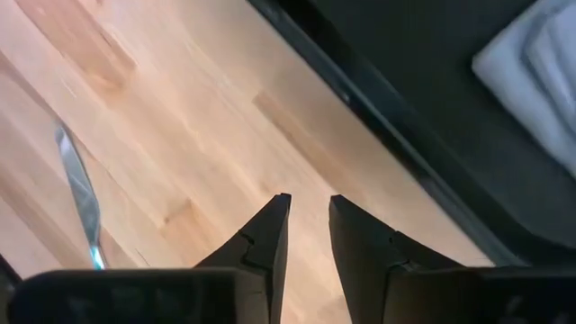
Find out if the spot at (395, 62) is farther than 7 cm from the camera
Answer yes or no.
yes
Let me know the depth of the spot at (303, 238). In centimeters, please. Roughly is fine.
Roughly 20 cm from the viewpoint.
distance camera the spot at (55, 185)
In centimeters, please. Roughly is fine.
That's 26 cm.
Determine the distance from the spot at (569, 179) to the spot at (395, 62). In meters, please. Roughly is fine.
Just about 0.10 m.
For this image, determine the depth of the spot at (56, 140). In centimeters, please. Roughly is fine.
It's 24 cm away.
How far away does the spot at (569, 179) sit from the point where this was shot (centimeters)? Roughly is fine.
Its depth is about 15 cm.
